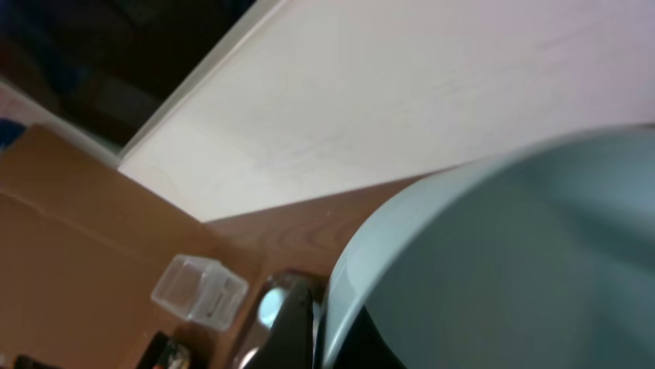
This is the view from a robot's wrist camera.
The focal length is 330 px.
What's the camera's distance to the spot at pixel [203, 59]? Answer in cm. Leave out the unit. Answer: 56.9
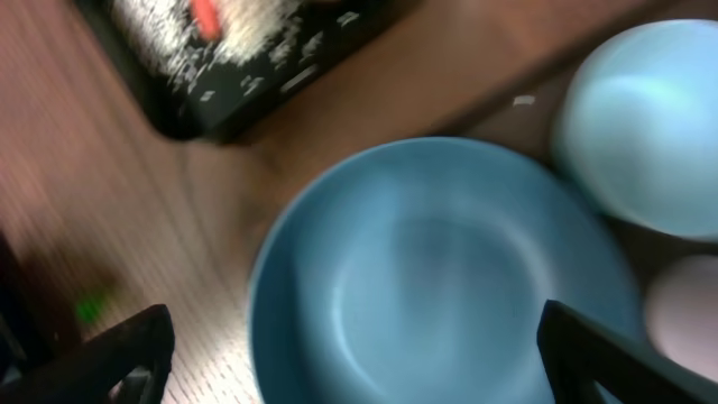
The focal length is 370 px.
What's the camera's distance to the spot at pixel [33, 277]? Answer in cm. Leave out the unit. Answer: 25.7
